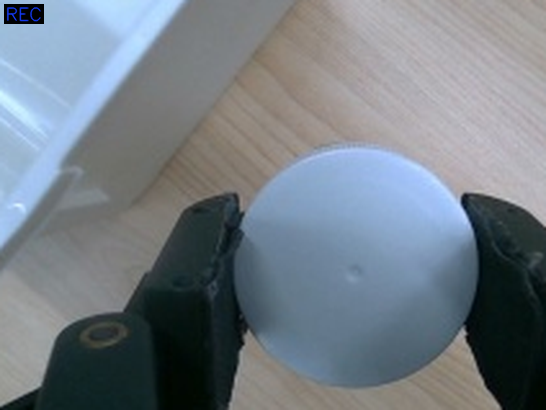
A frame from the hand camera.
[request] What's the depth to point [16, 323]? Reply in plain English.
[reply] 10.8 in or so.
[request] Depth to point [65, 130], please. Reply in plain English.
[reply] 5.3 in from the camera.
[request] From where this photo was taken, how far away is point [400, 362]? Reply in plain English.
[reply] 3.6 in or so.
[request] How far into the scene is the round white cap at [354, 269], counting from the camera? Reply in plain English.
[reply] The depth is 3.6 in.
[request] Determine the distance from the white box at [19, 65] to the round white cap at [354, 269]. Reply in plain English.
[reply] It comes to 9.0 in.
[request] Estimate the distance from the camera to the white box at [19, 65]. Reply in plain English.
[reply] It's roughly 10.4 in from the lens.
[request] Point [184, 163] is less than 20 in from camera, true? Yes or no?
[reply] yes
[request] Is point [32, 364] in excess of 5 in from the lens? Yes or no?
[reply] yes
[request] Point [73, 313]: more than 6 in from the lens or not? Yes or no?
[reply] yes
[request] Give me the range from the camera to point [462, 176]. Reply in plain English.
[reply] Roughly 9.7 in.
